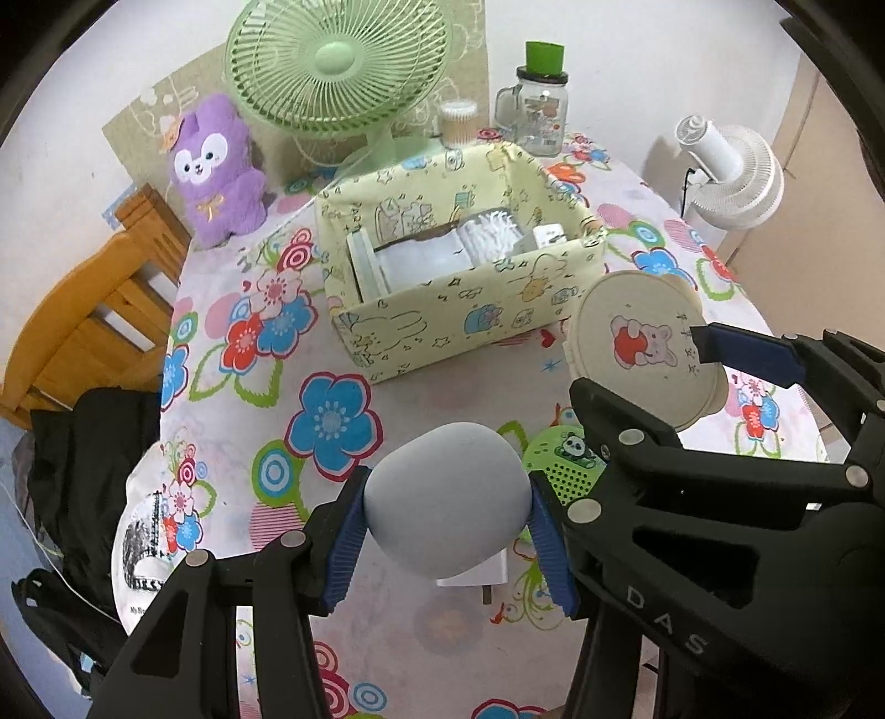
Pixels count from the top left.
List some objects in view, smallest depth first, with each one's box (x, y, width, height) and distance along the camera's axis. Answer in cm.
1. round rabbit box: [565, 271, 163, 160]; 12.3 cm
2. yellow fabric storage box: [319, 142, 287, 241]; 22.1 cm
3. green round speaker: [523, 425, 83, 81]; 22.8 cm
4. white power adapter: [533, 223, 35, 26]; 23.3 cm
5. purple plush toy: [171, 94, 96, 154]; 29.8 cm
6. cotton swab container: [439, 100, 39, 49]; 38.1 cm

